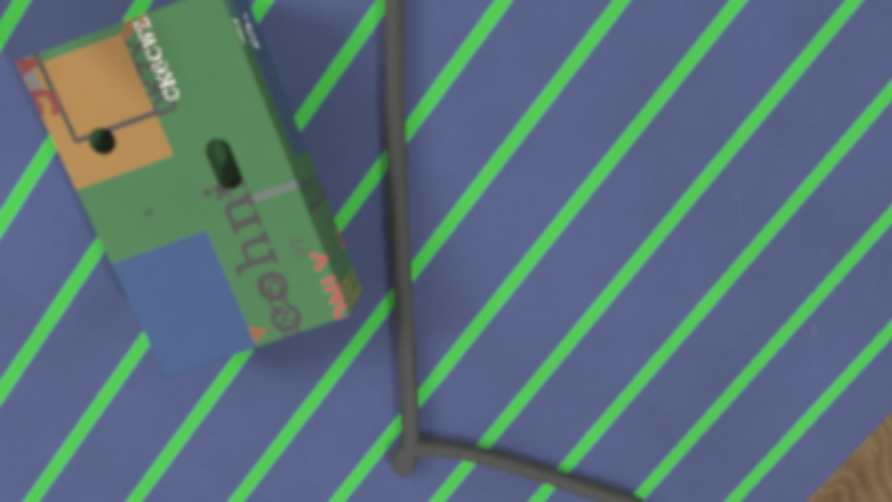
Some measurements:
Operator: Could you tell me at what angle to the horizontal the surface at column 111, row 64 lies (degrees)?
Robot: about 0 deg
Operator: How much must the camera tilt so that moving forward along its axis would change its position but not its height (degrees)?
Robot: about 80 deg
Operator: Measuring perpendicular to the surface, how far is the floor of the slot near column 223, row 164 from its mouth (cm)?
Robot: about 1cm
